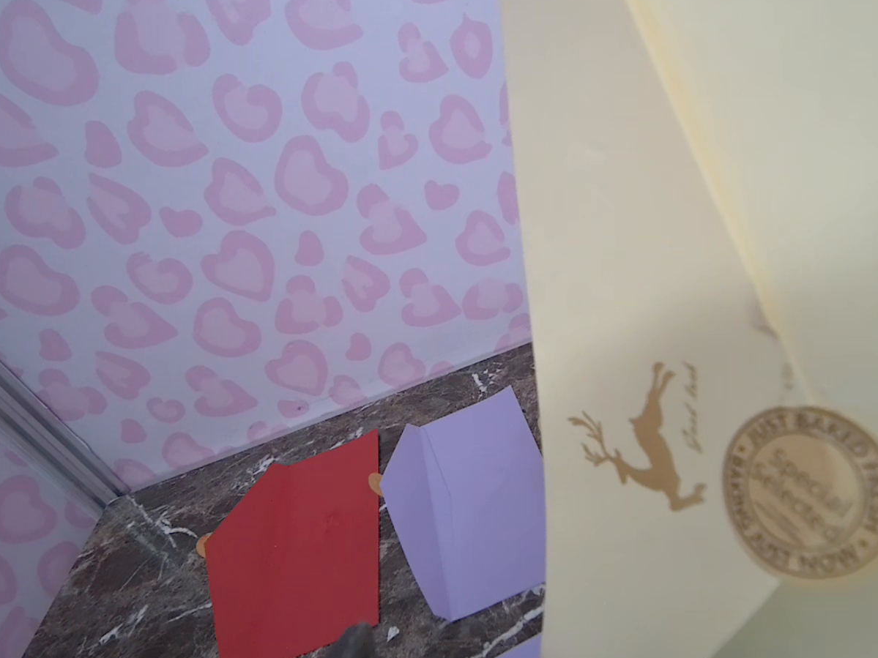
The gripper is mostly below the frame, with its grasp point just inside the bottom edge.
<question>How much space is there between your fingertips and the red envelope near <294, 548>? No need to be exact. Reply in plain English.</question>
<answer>The red envelope near <294, 548> sits 43 cm from the gripper's fingertips.</answer>
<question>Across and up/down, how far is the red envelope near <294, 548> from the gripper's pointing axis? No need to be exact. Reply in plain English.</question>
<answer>The in-plane displacement from the gripper axis to the red envelope near <294, 548> amounts to 20 cm to the left and 26 cm down.</answer>
